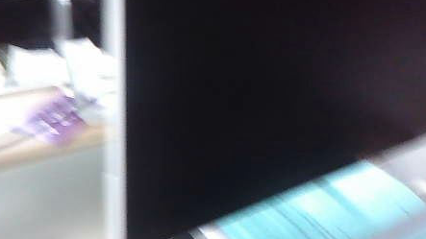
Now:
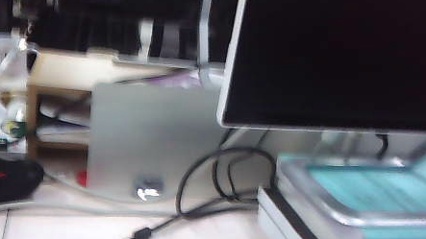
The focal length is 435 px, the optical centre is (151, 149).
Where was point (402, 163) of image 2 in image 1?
hidden
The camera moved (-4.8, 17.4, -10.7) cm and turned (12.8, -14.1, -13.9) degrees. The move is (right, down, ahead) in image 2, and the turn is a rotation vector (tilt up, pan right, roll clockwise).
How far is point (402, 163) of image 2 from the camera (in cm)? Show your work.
Same point in image 1: hidden, so can't triangulate
Estimated depth ≈ 56.6 cm
